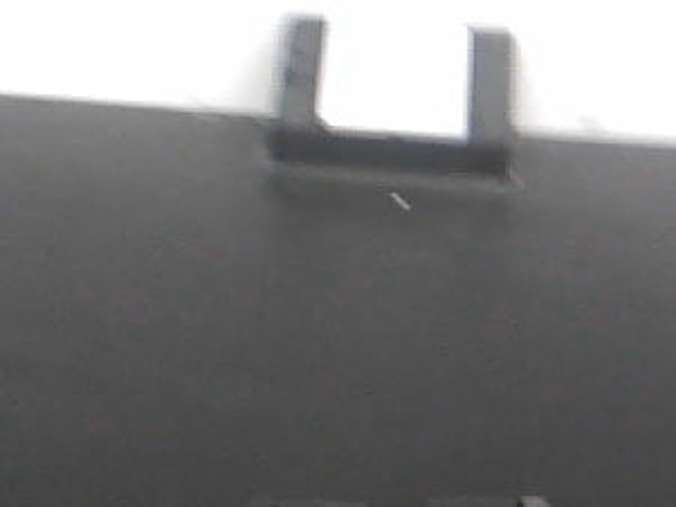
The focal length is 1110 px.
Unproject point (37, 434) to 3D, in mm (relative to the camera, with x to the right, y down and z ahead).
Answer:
(-116, 70, 434)

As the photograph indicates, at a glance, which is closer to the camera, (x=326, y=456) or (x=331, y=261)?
(x=326, y=456)

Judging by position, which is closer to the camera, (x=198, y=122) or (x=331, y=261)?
(x=331, y=261)

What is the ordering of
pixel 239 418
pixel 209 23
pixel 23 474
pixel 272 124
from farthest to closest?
pixel 209 23 > pixel 272 124 > pixel 239 418 > pixel 23 474

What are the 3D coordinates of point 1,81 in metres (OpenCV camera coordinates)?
(-0.229, -0.117, 0.777)

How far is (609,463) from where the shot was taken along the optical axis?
42.5 centimetres

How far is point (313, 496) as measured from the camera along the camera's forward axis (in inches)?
15.86

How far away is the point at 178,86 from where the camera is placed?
2.508 ft

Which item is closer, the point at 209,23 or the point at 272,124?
the point at 272,124

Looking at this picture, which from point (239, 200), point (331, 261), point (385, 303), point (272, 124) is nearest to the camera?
point (385, 303)

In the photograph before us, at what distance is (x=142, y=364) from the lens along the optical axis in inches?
18.89

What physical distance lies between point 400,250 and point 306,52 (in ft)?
0.610

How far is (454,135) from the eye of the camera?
2.197ft

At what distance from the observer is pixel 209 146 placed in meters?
0.708

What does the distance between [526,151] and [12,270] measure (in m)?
0.334

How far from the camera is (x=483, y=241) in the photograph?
0.597 meters

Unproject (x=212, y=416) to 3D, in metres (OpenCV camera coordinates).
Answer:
(-0.050, 0.065, 0.446)

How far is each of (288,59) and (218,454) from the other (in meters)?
0.351

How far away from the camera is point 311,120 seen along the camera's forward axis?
0.681 meters

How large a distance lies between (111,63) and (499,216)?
0.299m

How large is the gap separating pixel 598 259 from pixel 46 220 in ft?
0.968

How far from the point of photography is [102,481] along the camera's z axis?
408mm

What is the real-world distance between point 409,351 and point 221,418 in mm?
96
